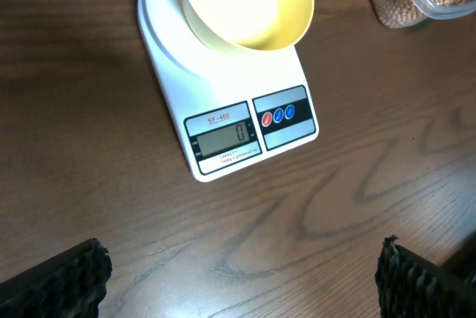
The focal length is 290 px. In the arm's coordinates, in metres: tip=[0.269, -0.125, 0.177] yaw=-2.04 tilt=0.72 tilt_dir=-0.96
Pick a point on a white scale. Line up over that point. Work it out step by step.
White scale: pixel (238, 98)
Spot straight below the gripper: (167, 224)
Offset right in the image ≈ 0.058 m
Offset up in the image ≈ 0.122 m
Image right, in the arm's axes = (cos(yaw), sin(yaw)) = (cos(-2.04), sin(-2.04)) = (-0.452, -0.892)
Image up, in the arm's axes = (-sin(yaw), cos(yaw)) = (0.892, -0.452)
Move = offset right * image right + offset up * image up = 0.058 * (-0.452, -0.892) + 0.122 * (0.892, -0.452) = (0.083, -0.107) m
New position = tip + move = (0.269, -0.125) + (0.083, -0.107) = (0.352, -0.232) m
Length of the move = sqrt(0.083^2 + (-0.107)^2) = 0.135 m
Lined up already (within 0.02 m)? 0.135 >= 0.02, so no
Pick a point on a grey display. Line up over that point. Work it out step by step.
Grey display: pixel (230, 136)
Spot straight below the gripper: (167, 224)
Offset right in the image ≈ 0.052 m
Offset up in the image ≈ 0.085 m
Image right, in the arm's axes = (cos(yaw), sin(yaw)) = (cos(-2.04), sin(-2.04)) = (-0.452, -0.892)
Image up, in the arm's axes = (-sin(yaw), cos(yaw)) = (0.892, -0.452)
Move = offset right * image right + offset up * image up = 0.052 * (-0.452, -0.892) + 0.085 * (0.892, -0.452) = (0.052, -0.085) m
New position = tip + move = (0.269, -0.125) + (0.052, -0.085) = (0.321, -0.210) m
Length of the move = sqrt(0.052^2 + (-0.085)^2) = 0.100 m
Lined up already (within 0.02 m)? 0.100 >= 0.02, so no
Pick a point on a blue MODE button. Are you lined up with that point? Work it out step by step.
Blue MODE button: pixel (289, 110)
Spot straight below the gripper: (167, 224)
Offset right in the image ≈ 0.118 m
Offset up in the image ≈ 0.119 m
Image right, in the arm's axes = (cos(yaw), sin(yaw)) = (cos(-2.04), sin(-2.04)) = (-0.452, -0.892)
Image up, in the arm's axes = (-sin(yaw), cos(yaw)) = (0.892, -0.452)
Move = offset right * image right + offset up * image up = 0.118 * (-0.452, -0.892) + 0.119 * (0.892, -0.452) = (0.053, -0.159) m
New position = tip + move = (0.269, -0.125) + (0.053, -0.159) = (0.322, -0.284) m
Length of the move = sqrt(0.053^2 + (-0.159)^2) = 0.168 m
Lined up (within 0.02 m)? 0.168 >= 0.02, so no
